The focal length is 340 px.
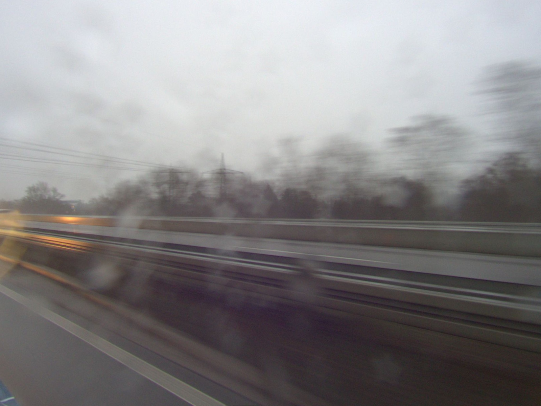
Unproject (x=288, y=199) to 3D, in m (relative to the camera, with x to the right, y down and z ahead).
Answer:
(1.23, -0.25, 23.98)

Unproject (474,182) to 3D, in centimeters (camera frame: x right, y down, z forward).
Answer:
(1102, -109, 1910)

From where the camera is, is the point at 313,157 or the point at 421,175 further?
the point at 421,175

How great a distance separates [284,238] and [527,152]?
58.1 ft

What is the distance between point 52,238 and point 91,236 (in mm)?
903

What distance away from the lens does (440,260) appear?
119 inches

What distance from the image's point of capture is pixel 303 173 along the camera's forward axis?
921 inches

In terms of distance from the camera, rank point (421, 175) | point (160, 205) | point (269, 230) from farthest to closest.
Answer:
point (160, 205) > point (421, 175) > point (269, 230)

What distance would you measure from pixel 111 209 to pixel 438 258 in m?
43.2

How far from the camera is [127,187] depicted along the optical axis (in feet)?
137

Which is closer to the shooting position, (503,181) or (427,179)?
(503,181)

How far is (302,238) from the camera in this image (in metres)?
3.88

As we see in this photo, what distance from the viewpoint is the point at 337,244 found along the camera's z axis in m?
3.66

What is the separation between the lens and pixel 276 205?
421cm

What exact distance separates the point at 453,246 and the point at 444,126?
70.6 feet

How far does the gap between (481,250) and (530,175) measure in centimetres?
1749

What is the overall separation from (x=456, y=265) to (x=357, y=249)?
880 mm

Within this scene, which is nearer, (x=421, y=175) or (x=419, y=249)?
(x=419, y=249)

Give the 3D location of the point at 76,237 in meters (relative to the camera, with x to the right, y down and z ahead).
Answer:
(-5.24, 0.89, 8.78)

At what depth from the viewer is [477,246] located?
2887mm

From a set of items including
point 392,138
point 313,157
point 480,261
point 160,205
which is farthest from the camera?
point 160,205

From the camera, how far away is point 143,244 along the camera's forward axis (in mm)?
14158

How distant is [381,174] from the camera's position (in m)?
20.8
